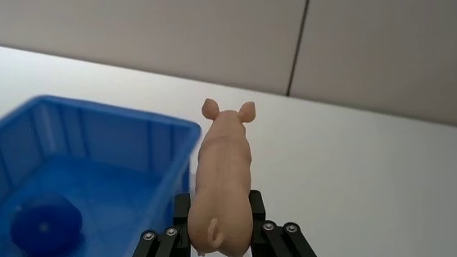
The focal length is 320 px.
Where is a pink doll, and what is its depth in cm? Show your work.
Pixel: (223, 166)
Opposite edges: (195, 181), (250, 185)
Apparent size = sqrt((250 - 195)^2 + (185 - 181)^2) = 55 px
Real size ≈ 2.8 cm
Depth = focal length * real size / apparent size = 320 * 2.8 / 55 = 16.3 cm
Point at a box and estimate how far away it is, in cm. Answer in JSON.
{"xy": [110, 110], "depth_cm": 31.5}
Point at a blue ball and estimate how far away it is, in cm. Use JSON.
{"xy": [46, 224], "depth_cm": 24.9}
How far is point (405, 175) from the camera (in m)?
0.382
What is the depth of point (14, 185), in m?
0.309
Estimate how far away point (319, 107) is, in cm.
50.0
